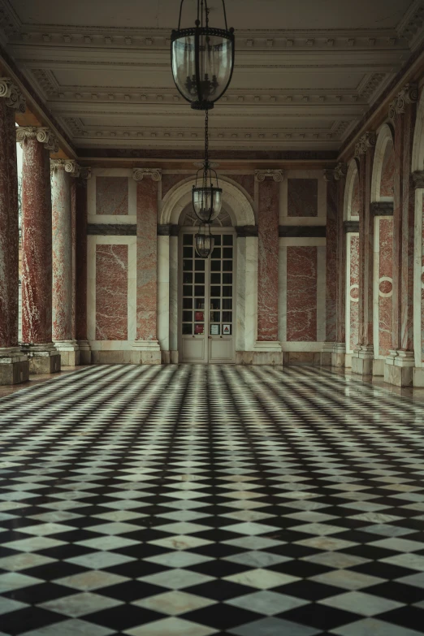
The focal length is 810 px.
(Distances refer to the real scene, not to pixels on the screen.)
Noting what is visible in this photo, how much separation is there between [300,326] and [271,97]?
7.52 meters

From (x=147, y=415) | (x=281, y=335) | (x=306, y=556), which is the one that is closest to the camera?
(x=306, y=556)

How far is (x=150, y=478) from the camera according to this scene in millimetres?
6230

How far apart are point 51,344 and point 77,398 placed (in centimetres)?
590

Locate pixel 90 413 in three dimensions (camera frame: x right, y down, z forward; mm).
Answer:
(-1608, 1259, 10711)

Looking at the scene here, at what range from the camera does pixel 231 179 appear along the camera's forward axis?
23.3 meters

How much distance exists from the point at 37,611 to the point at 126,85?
15165mm

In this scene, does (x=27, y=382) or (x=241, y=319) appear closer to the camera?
(x=27, y=382)

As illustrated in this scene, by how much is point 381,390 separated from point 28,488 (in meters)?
9.69

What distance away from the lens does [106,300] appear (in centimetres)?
2316

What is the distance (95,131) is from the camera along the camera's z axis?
21.4 meters

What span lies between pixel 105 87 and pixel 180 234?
694cm

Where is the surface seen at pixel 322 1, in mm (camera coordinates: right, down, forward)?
(1737, -5000, 12766)

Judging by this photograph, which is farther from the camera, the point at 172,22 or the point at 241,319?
the point at 241,319

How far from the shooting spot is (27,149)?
57.9ft

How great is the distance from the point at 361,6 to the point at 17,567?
11.5m

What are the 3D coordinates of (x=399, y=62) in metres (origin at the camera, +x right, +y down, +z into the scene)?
(3.49, -4.77, 15.08)

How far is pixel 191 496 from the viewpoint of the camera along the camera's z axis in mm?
5574

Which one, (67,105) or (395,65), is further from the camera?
(67,105)

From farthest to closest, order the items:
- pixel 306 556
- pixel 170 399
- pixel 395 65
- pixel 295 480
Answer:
pixel 395 65, pixel 170 399, pixel 295 480, pixel 306 556

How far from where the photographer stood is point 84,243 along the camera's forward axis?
2298 cm

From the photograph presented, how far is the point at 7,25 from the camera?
13.8 meters

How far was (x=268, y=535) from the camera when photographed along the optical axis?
4.55m
